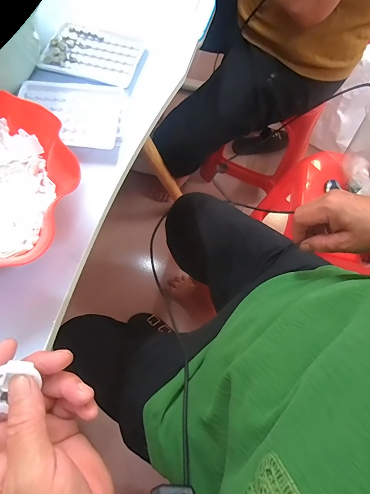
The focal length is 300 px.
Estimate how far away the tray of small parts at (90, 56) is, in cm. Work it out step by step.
Opposite edges: (47, 43), (138, 65)
Real size ≈ 12.9 cm
Size in pixels = √((138 − 47)² + (65 − 43)²) = 94 px
Distance from the camera = focal length × real size / size in pixels = 300 × 12.9 / 94 = 41.2 cm
